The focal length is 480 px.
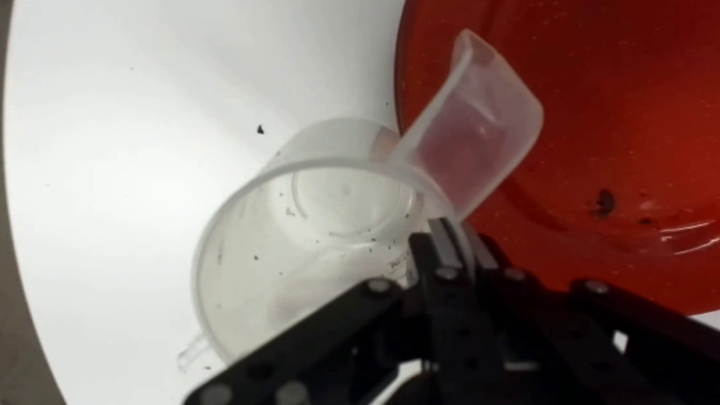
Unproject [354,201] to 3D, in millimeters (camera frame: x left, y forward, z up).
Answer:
(3, 223, 0)

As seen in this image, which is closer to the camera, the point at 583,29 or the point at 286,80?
the point at 583,29

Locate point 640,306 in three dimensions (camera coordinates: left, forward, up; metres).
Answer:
(-0.067, 0.115, -0.025)

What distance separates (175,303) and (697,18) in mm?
338

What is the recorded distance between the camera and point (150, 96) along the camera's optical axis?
27.7 centimetres

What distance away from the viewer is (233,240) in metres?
0.19

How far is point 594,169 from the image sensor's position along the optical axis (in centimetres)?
25.5

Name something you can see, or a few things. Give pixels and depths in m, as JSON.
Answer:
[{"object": "plate", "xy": [647, 106], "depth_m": 0.243}]

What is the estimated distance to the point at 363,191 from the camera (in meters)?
0.22

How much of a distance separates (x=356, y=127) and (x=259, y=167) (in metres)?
0.07

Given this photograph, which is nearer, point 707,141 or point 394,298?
point 394,298

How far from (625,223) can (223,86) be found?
9.21 inches

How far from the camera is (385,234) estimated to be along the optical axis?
226 millimetres

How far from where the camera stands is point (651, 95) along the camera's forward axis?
24.1 centimetres

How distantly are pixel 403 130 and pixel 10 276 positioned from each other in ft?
4.58

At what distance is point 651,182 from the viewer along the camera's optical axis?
255 mm

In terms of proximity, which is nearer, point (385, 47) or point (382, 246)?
point (382, 246)

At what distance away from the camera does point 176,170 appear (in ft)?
0.95
